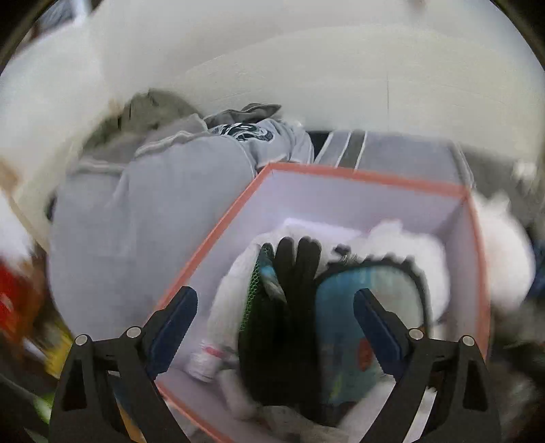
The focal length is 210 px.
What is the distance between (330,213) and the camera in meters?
0.345

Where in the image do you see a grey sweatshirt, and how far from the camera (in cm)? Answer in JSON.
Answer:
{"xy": [146, 204], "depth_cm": 21.4}

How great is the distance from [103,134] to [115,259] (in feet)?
3.619

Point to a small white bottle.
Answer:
[204, 361]

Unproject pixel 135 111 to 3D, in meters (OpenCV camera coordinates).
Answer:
(-0.611, -0.532, 0.682)

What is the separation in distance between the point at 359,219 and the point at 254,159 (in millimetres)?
199

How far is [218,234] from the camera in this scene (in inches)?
10.14

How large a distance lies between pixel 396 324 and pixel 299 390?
0.127 metres

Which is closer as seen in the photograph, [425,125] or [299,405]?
[299,405]

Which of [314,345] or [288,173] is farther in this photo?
[288,173]

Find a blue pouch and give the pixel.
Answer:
(354, 324)

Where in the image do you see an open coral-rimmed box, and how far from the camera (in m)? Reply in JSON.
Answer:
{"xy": [354, 177], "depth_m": 0.267}

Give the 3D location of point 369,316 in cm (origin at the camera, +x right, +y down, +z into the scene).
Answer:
(4.7, 4.1, 8.7)

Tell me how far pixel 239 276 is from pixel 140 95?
1066 mm

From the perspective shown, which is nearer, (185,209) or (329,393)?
(329,393)

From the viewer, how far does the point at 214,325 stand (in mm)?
212

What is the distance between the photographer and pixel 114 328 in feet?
0.547

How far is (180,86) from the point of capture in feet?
2.270

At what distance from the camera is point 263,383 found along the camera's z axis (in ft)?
0.525

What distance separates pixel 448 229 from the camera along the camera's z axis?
0.757 feet

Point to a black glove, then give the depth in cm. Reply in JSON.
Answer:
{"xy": [293, 273], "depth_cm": 18.8}

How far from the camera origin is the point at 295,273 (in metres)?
0.185
